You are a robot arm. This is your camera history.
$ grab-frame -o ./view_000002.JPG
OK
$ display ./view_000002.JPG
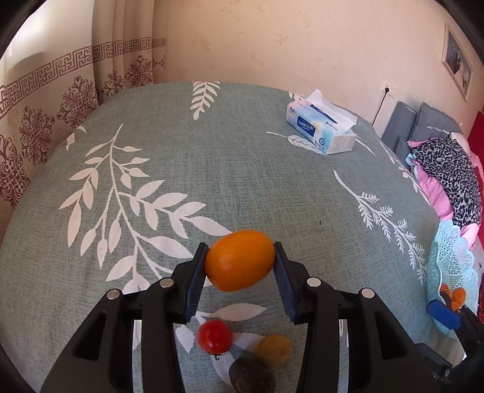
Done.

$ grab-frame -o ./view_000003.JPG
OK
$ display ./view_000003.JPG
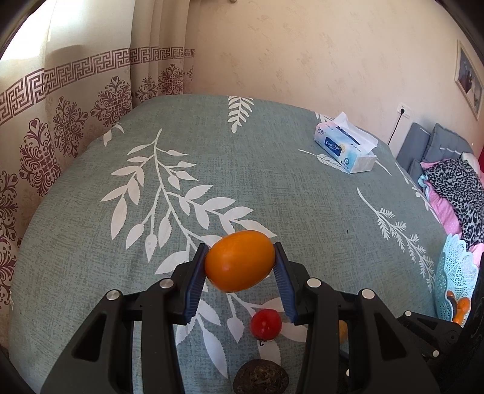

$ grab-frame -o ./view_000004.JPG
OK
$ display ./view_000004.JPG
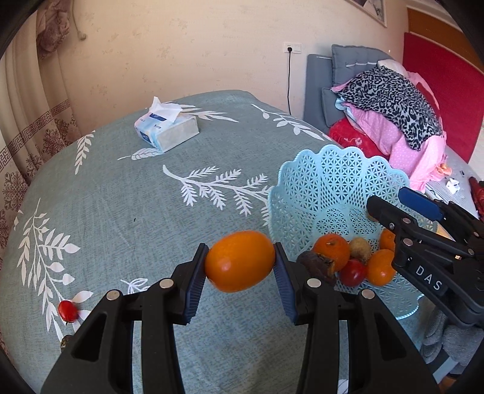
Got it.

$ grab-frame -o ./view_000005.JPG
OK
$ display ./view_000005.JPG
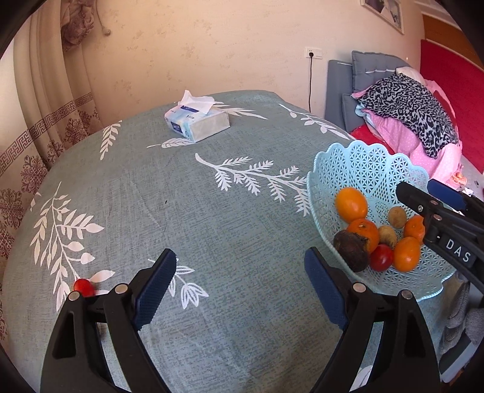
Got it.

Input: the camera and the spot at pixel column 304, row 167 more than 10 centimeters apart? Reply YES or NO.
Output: YES.
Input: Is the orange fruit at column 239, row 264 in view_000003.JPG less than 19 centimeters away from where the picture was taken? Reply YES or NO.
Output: YES.
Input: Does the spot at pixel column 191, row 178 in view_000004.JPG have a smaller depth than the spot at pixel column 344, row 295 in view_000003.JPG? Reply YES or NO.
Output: NO.
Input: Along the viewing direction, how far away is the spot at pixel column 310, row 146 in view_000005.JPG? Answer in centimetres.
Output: 31.0 centimeters.
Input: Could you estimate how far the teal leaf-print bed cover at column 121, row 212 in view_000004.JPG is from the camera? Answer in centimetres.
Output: 23.2 centimeters.
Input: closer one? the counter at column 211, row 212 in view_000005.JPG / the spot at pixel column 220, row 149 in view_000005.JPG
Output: The counter at column 211, row 212 in view_000005.JPG.
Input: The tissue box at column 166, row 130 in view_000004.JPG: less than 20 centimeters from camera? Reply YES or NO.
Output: NO.
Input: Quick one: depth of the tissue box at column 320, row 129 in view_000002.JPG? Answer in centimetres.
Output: 28.2 centimeters.
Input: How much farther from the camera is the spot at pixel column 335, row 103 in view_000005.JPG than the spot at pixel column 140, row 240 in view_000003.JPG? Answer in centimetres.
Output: 107.7 centimeters.
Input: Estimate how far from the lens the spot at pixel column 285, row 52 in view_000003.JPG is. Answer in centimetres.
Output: 77.0 centimeters.
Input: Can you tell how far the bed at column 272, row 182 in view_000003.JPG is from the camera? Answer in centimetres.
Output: 25.6 centimeters.
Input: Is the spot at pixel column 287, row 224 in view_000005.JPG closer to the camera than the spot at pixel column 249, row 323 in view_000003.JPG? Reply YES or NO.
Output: NO.
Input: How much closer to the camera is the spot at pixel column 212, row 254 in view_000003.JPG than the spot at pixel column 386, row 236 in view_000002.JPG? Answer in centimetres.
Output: 9.7 centimeters.
